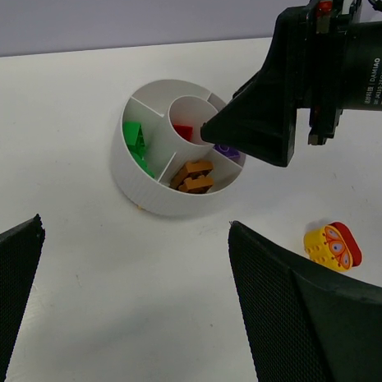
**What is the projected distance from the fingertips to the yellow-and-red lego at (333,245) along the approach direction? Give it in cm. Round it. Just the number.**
13

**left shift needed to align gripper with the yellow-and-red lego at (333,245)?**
no

